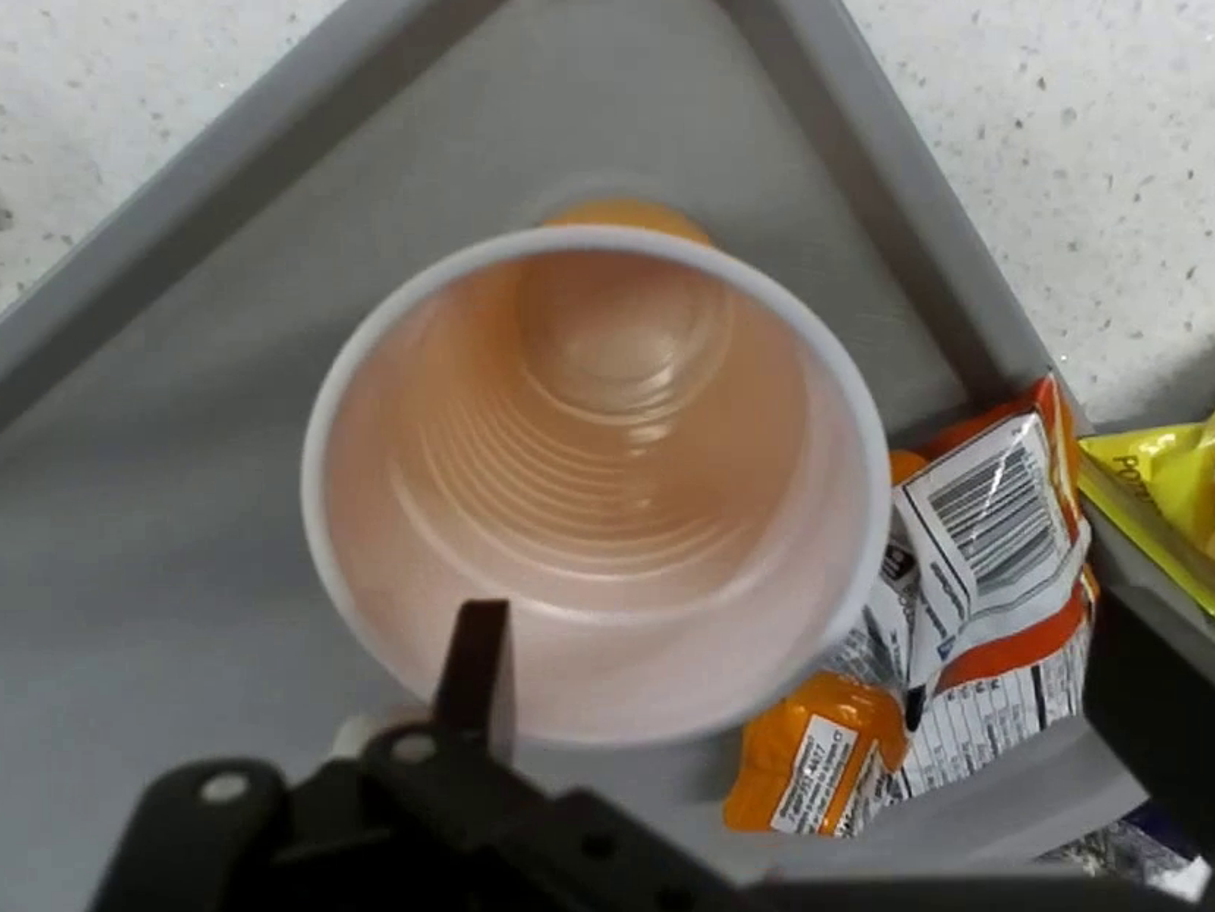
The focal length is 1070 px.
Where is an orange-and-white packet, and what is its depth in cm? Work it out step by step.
Position in the image: (951, 676)
Edges: (849, 835), (1072, 422)
Size in pixels = √((1072 - 849)² + (835 - 422)²) = 469 px
True size ≈ 12.2 cm
Distance from the camera = focal length × true size / size in pixels = 1070 × 12.2 / 469 = 27.8 cm
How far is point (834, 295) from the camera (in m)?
0.267
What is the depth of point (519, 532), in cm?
23.0
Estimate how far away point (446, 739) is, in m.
0.113
